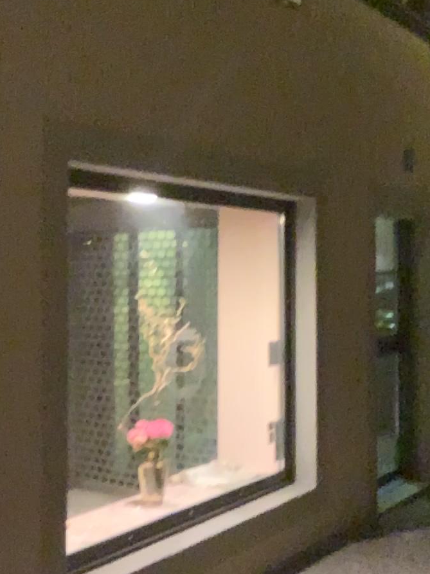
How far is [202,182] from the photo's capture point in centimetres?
492

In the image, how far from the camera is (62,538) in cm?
412

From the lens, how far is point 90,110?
414 cm

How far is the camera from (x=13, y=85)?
371 cm

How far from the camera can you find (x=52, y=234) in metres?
3.85

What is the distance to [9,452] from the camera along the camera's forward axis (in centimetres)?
371

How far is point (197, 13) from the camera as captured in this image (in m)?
4.87
